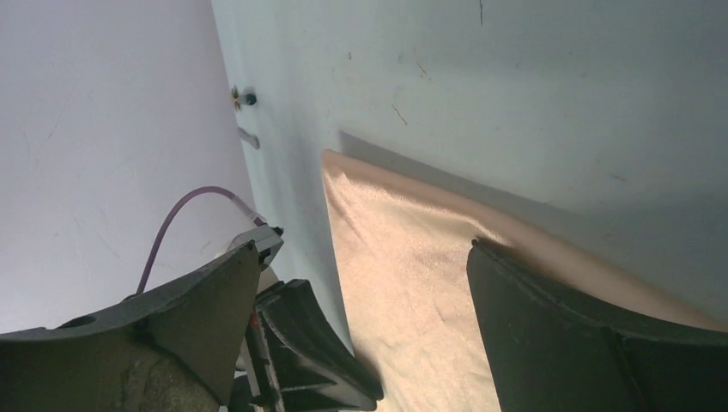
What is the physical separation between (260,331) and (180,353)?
23.8 cm

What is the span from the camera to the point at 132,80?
65.7 cm

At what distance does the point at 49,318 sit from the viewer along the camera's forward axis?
706 millimetres

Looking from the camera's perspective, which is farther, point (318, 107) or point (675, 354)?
point (318, 107)

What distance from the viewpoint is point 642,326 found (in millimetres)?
68

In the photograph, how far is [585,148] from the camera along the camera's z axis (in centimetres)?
10.0

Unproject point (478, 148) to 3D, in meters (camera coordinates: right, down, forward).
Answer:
(0.041, -0.021, 0.137)

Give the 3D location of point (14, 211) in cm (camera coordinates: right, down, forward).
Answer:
(-61.1, 0.9, 63.4)

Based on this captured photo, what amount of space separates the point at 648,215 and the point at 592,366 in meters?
0.044

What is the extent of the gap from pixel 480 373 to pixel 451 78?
130 millimetres

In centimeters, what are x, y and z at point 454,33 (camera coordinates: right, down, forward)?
(3.1, -6.2, 13.3)

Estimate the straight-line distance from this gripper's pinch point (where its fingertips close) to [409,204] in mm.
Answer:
36

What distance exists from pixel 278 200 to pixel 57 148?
1.475ft

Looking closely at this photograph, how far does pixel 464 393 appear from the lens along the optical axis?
187 mm

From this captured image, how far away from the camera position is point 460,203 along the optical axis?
0.149 metres

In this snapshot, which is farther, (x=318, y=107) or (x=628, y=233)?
(x=318, y=107)

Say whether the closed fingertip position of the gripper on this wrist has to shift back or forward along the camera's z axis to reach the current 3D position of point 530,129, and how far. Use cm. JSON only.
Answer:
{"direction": "back", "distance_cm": 3.5}

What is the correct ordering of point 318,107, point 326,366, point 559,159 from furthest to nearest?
point 326,366, point 318,107, point 559,159

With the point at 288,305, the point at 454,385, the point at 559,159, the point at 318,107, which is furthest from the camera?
the point at 288,305

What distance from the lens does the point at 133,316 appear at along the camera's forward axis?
7.5 centimetres

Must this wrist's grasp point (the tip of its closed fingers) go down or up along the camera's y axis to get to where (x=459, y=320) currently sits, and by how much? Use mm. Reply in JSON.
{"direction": "down", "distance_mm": 36}

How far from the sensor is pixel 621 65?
3.41 inches

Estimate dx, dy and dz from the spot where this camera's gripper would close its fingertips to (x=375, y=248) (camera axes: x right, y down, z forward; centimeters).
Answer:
(0.7, 0.9, 7.4)

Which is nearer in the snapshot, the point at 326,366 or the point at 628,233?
the point at 628,233

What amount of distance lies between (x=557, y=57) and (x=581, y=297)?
0.209 feet

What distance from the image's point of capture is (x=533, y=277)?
0.103 m

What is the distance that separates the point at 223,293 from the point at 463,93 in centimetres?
10.7
